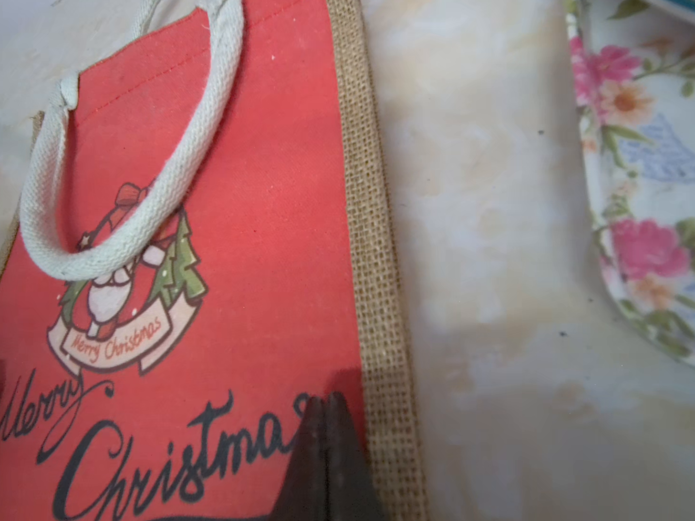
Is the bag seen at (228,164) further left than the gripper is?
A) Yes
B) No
A
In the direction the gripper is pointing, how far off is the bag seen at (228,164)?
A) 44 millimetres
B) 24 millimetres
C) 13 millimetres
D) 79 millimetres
D
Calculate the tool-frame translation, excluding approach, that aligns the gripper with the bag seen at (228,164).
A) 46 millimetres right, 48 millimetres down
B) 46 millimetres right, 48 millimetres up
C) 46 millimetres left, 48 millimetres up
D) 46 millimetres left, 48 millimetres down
C
